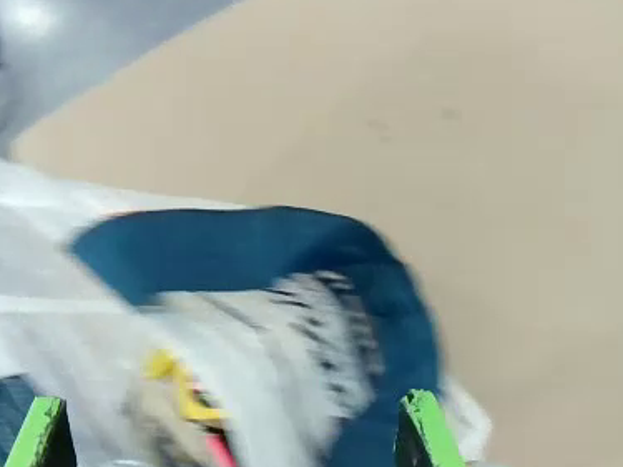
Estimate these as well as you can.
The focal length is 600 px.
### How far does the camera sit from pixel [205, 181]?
around 50.3 centimeters

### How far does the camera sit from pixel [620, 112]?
around 44.3 centimeters

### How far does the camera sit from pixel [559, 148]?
around 45.0 centimeters

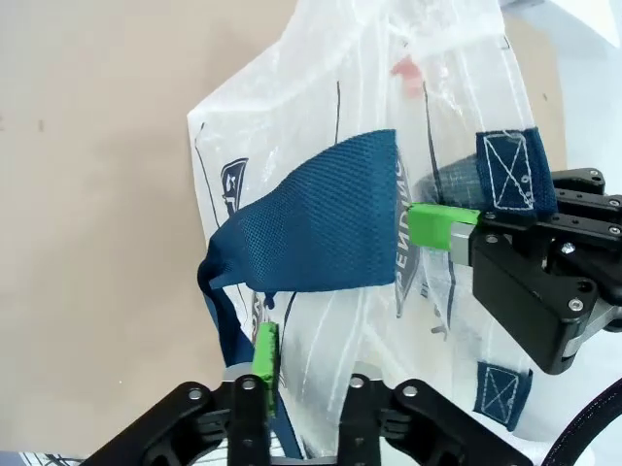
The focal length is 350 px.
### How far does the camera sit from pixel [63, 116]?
around 28.1 centimeters

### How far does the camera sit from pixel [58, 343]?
around 31.1 centimeters

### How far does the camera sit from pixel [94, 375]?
around 33.0 centimeters

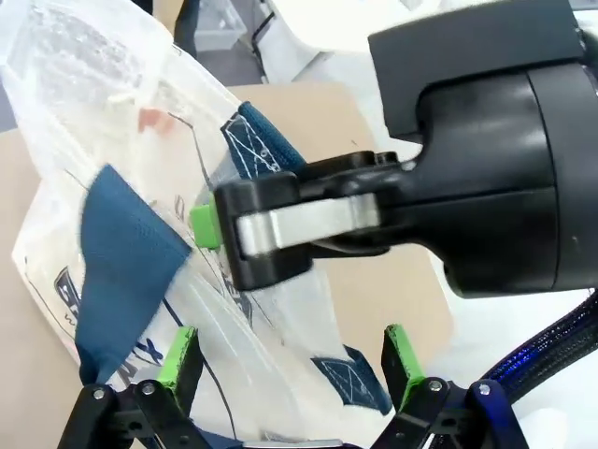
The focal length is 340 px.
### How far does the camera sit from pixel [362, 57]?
around 76.0 centimeters

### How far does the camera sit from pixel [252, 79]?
around 170.6 centimeters

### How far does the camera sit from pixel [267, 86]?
around 55.2 centimeters

